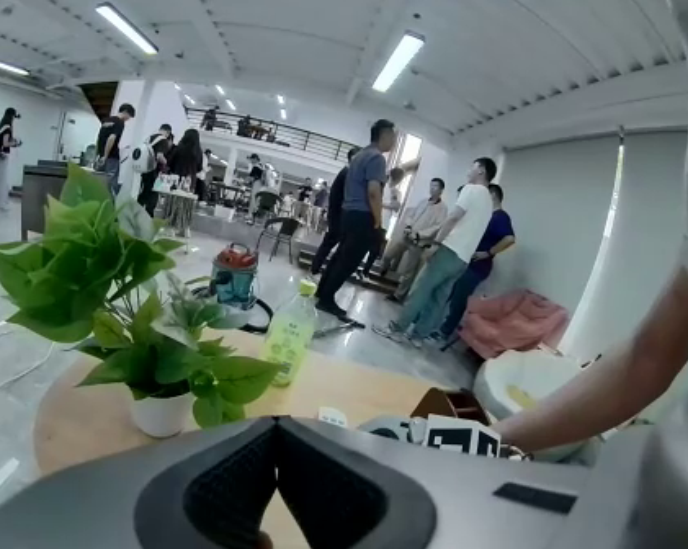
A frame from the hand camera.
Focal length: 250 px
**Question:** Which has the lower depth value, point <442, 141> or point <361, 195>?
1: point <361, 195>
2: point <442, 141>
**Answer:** 1

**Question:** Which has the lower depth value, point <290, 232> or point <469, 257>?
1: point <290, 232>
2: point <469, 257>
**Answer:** 2

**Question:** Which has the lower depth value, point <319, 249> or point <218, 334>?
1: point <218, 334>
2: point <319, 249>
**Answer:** 1

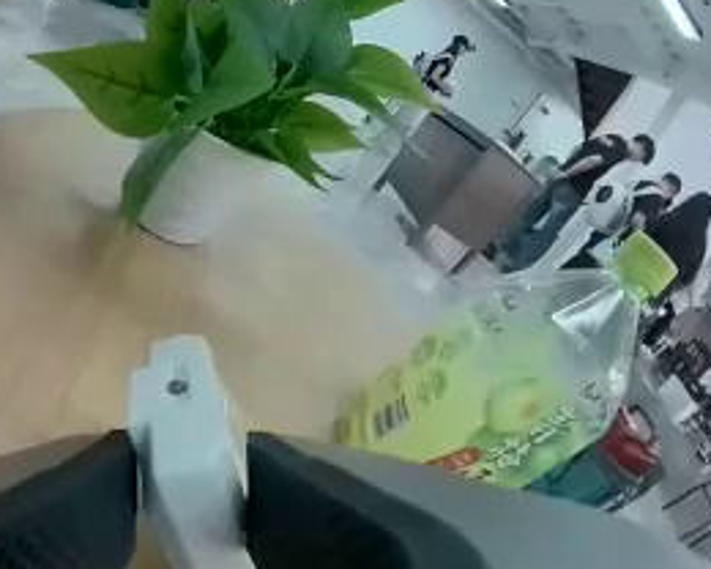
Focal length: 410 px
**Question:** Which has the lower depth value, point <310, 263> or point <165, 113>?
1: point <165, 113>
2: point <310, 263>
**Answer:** 1

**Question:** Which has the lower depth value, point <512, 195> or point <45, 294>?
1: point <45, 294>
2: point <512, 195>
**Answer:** 1

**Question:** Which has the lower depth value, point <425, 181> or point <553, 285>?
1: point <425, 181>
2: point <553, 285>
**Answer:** 2

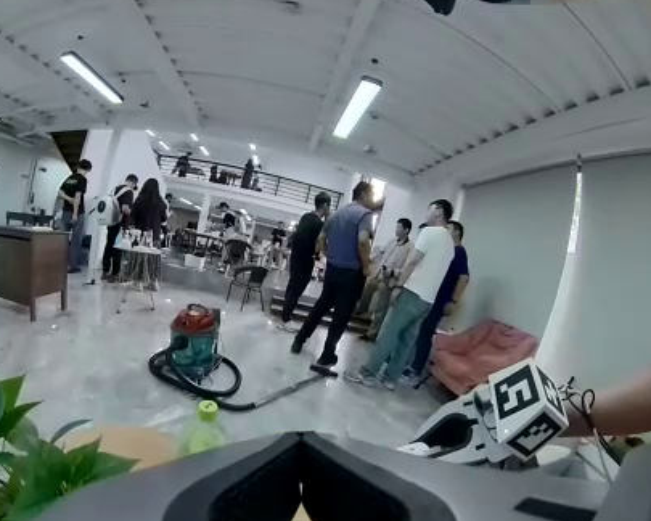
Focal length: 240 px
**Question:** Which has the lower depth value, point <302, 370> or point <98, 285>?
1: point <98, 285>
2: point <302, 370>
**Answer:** 2

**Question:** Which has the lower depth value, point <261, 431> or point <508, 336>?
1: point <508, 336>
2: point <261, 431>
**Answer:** 2

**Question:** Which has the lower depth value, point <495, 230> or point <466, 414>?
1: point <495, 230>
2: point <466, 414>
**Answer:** 2

